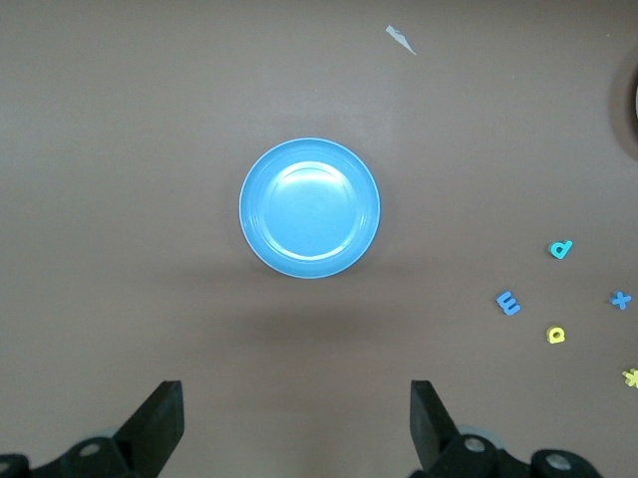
the blue plate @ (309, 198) offset from the fingertips along pointing direction: 403 millimeters
